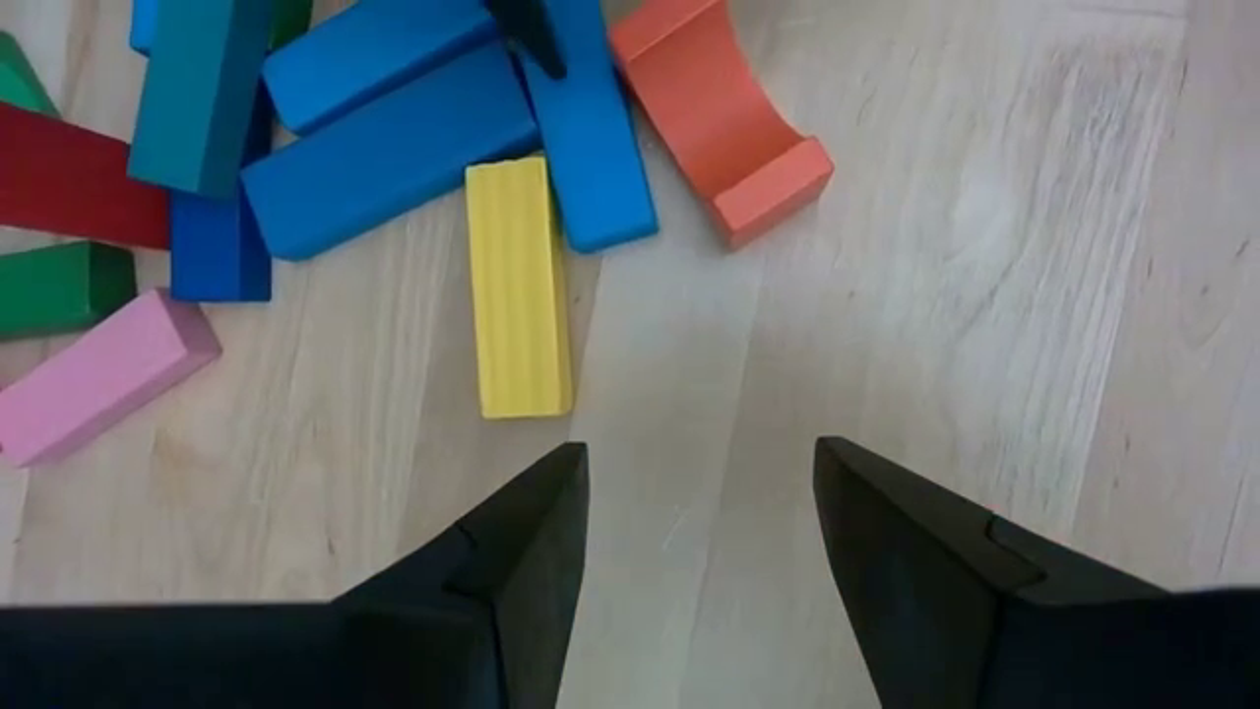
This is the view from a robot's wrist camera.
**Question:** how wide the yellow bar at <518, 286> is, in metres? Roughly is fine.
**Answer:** Probably around 0.03 m.

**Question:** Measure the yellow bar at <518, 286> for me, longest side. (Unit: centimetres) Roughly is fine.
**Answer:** 7 cm.

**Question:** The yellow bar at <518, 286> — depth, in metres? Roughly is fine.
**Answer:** Roughly 0.18 m.

